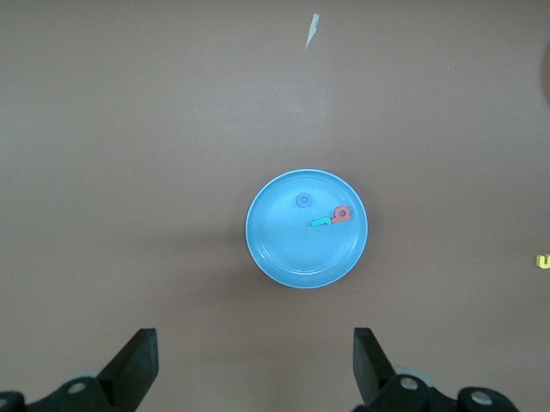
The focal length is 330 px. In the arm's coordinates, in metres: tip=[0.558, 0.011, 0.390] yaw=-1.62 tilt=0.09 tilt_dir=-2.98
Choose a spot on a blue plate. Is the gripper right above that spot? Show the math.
Blue plate: at (283, 253)
Going straight down, the gripper lands at: (267, 206)
Gap right in the picture ≈ 0.025 m
Gap up in the picture ≈ -0.080 m
Picture right, in the arm's axes = (cos(yaw), sin(yaw)) = (cos(-1.62), sin(-1.62)) = (-0.049, -0.999)
Picture up, in the arm's axes = (-sin(yaw), cos(yaw)) = (0.999, -0.049)
Move = gap right · picture right + gap up · picture up = 0.025 · (-0.049, -0.999) + (-0.080) · (0.999, -0.049) = (-0.081, -0.021) m
Goal = tip + move = (0.558, 0.011) + (-0.081, -0.021) = (0.477, -0.010) m
Distance to move = √((-0.081)² + (-0.021)²) = 0.084 m
Lined up (within 0.02 m)? 0.084 ≥ 0.02, so no
